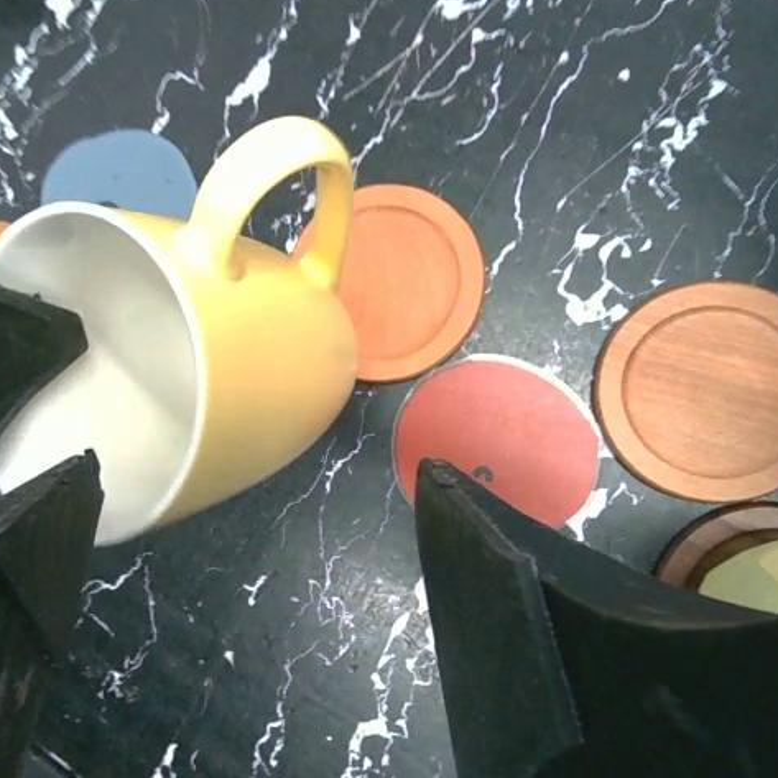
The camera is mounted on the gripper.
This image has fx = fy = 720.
Relative to the TCP, is the orange-brown coaster at <716, 382> off to the right? yes
Left or right: which way must the jaws travel to line up with the red round coaster at <494, 416>? right
how far is the orange-brown coaster at <716, 382> in front of gripper along the direction its pointing about 10.1 centimeters
How far in front of the tool tip does the red round coaster at <494, 416> sit along the gripper's pointing direction, ignoring sideways offset? about 10.7 centimeters
